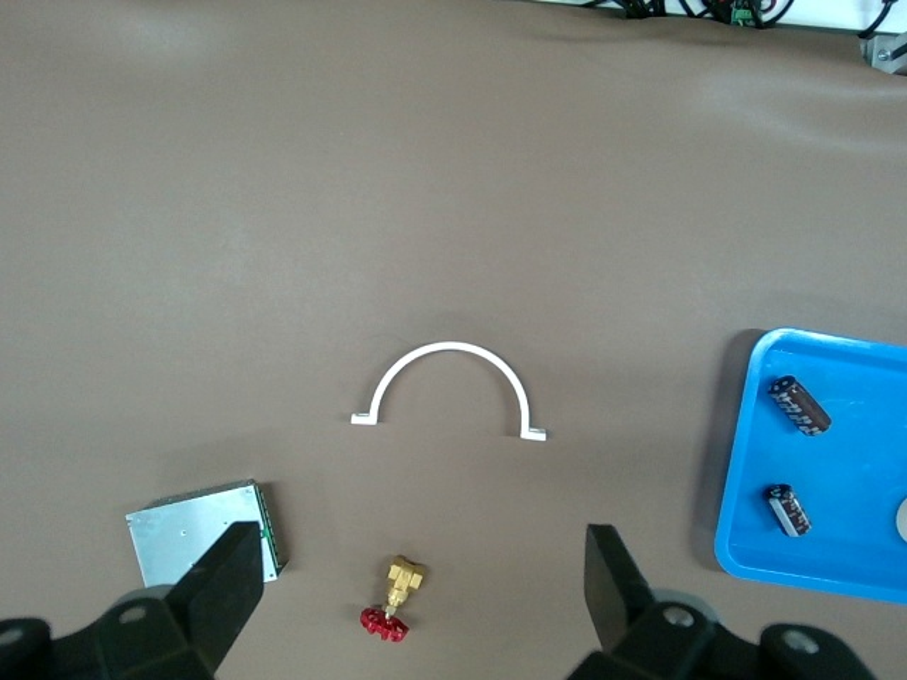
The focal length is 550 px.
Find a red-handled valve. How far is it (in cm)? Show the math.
Location: (391, 629)
Edge pixels: (362, 615), (404, 635)
Size in the image = sqrt((404 - 362)**2 + (635 - 615)**2) = 47 px
Physical size ~ 4.8 cm
Depth = focal length * physical size / size in the image = 550 * 4.8 / 47 = 56.2 cm
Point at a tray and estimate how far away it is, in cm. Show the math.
Location: (845, 473)
Edge pixels: (808, 587), (847, 339)
Size in the image = sqrt((847 - 808)**2 + (587 - 339)**2) = 251 px
Physical size ~ 26.0 cm
Depth = focal length * physical size / size in the image = 550 * 26.0 / 251 = 57.0 cm
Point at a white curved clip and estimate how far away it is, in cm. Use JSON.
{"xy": [360, 418], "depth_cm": 55.1}
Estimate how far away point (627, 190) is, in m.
0.574
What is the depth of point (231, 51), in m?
0.557
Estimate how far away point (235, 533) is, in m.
0.142
